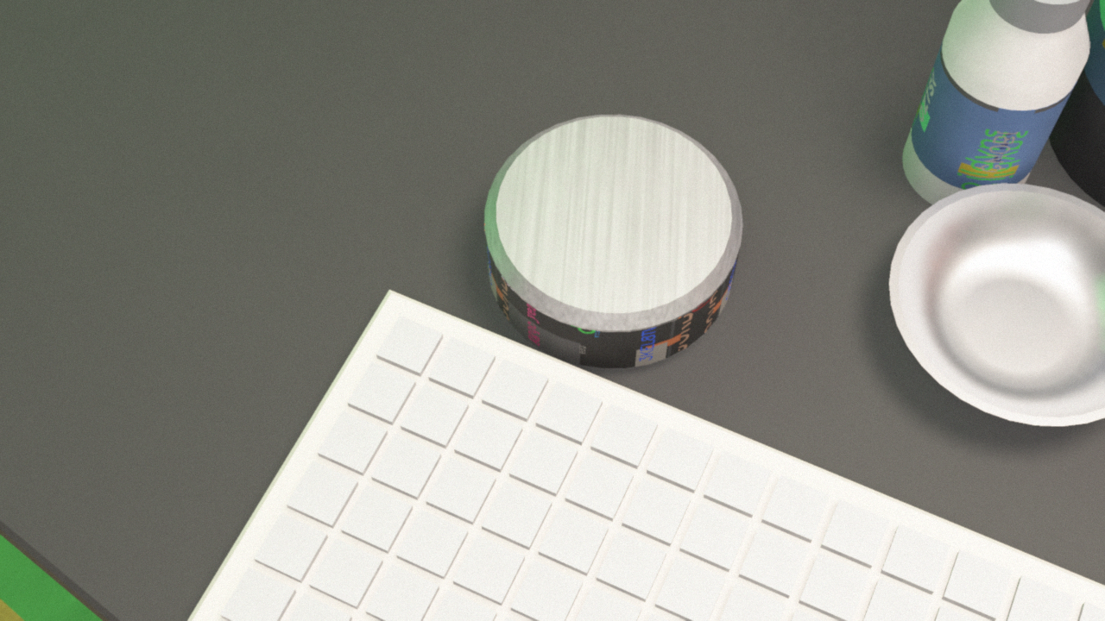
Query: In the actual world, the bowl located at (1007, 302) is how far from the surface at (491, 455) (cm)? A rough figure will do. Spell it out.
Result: Eighteen centimetres.
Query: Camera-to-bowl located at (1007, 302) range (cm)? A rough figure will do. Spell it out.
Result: Forty-eight centimetres.
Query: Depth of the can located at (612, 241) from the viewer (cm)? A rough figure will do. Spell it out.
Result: Forty-five centimetres.
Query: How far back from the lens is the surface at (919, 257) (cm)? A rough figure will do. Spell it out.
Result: Forty-seven centimetres.
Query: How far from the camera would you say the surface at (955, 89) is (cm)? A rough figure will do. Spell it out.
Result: Forty-five centimetres.
